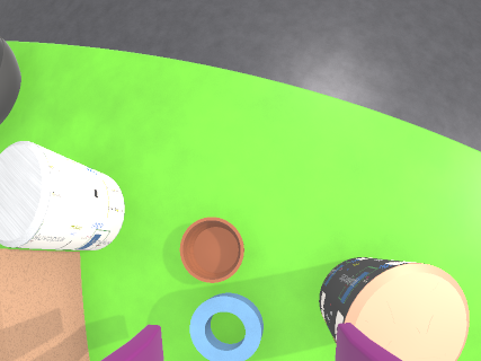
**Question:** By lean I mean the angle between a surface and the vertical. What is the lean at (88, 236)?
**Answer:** 0°

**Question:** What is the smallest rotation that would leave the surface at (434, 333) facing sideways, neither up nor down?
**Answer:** 90°

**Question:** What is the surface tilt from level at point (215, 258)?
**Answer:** 0°

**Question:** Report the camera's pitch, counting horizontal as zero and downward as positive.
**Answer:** 75°

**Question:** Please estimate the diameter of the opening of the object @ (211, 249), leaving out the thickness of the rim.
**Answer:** 0.046 metres

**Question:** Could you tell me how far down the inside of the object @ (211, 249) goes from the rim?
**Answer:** 0.016 metres

